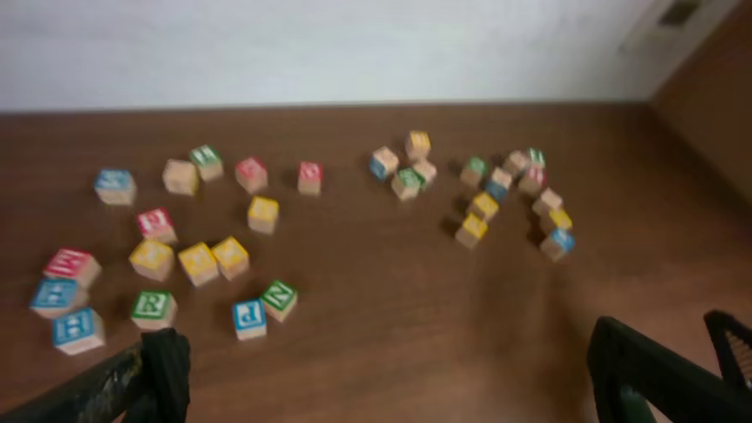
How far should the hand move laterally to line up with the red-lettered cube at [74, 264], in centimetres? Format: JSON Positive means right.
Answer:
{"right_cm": -31.4}
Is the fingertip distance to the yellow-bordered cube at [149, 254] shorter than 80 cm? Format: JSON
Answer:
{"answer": true}
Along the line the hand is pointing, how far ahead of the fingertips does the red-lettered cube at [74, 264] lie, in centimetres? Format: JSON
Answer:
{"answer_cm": 25.6}
